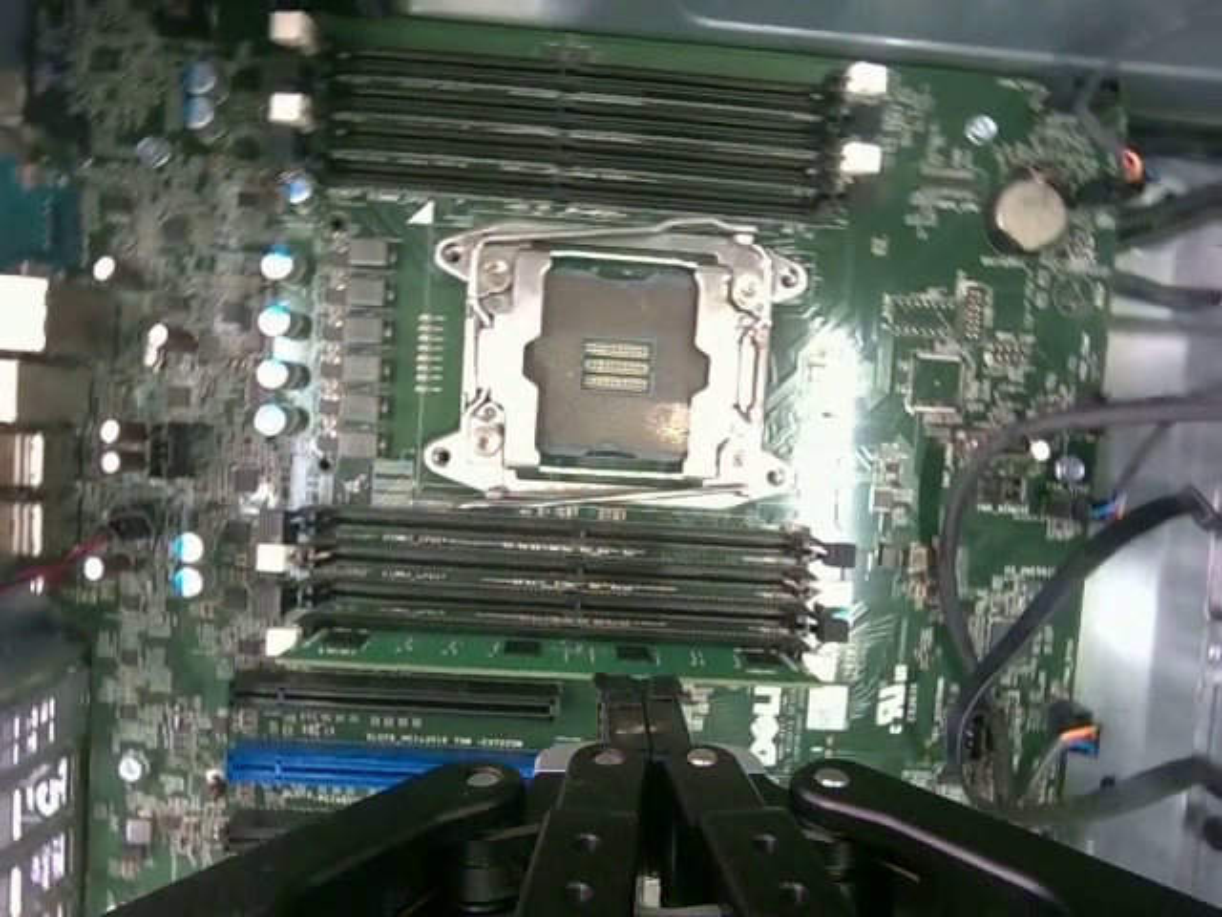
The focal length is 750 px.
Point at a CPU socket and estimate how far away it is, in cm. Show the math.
Position in the image: (617, 352)
Edge pixels: (464, 350), (766, 366)
Span in pixels = sqrt((766 - 464)^2 + (366 - 350)^2) = 302 px
Physical span ≈ 8.4 cm
Distance from the camera = focal length * physical span / span in pixels = 750 * 8.4 / 302 = 20.9 cm
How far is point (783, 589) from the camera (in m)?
0.214
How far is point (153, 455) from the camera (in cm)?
19.8
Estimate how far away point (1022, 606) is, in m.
0.220
